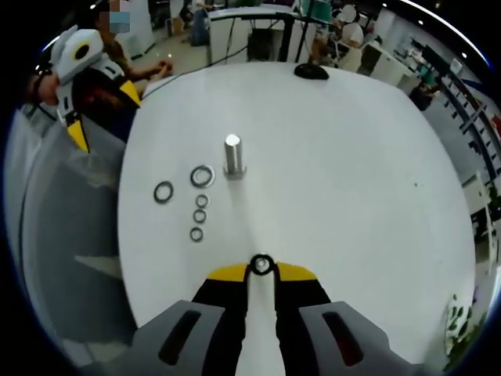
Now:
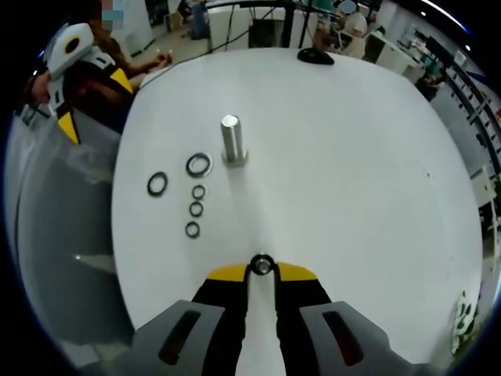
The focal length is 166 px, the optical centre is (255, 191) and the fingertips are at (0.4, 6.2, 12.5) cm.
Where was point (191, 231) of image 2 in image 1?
[195, 236]
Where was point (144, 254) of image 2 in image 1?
[150, 257]
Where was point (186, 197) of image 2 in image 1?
[190, 204]
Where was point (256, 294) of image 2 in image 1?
[256, 294]
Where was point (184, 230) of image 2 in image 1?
[188, 235]
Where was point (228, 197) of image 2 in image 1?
[229, 206]
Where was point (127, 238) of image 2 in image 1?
[134, 241]
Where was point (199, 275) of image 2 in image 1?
[199, 275]
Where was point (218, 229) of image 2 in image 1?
[220, 234]
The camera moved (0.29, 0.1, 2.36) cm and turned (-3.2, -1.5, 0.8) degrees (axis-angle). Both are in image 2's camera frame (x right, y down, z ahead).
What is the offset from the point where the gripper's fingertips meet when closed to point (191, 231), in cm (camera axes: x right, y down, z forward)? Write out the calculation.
In image 1: (195, 236)
Lens distortion: small
With the camera's turn undone = (195, 236) rotated by (3.2, 1.5, -0.8) degrees = (201, 227)
Shift in x = 201 - 191 = 10 px
Pixels from centre = 201 - 255 = -54 px
Depth = (focal length * move right - pixels from centre * move ahead) / shift = (166 * 0.29 - (-54) * 2.36) / 10 = (48.14 - (-127.44)) / 10 = 175.58 / 10 = 17.6 cm
Right of the camera: about -7.3 cm
Down from the camera: about 4.5 cm
From the fingertips = (right, down, depth) - fingertips = (-7.3, 4.5, 17.6) - (0.4, 6.2, 12.5) = (-7.7, -1.7, 5.1) cm
Would closing now pinch that exact spot? no
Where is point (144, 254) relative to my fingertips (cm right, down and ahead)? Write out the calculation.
In image 1: (150, 257)
Lens distortion: too large to triangulate
Depth: about 15.9 cm
Right of the camera: about -13.6 cm
Down from the camera: about 7.7 cm
From the fingertips = (right, down, depth) - fingertips = (-13.6, 7.7, 15.9) - (0.4, 6.2, 12.5) = (-14.0, 1.5, 3.4) cm
Would closing now pinch that exact spot? no
